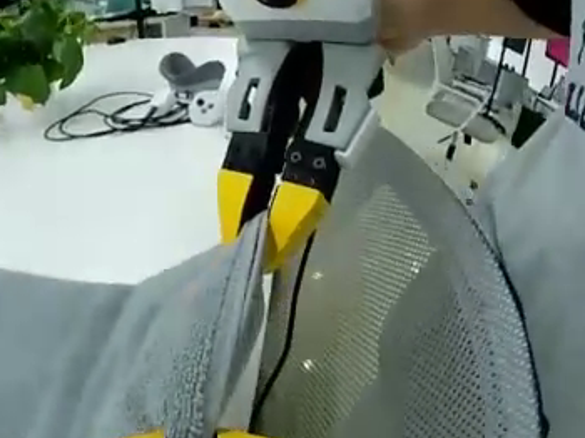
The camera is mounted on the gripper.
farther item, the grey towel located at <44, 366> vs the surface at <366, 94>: the grey towel located at <44, 366>
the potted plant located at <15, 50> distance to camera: 47.3 cm
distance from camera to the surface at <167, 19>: 265.8 cm
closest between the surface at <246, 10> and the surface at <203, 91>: the surface at <246, 10>
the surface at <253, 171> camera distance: 18.9 cm
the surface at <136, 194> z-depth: 43.7 cm
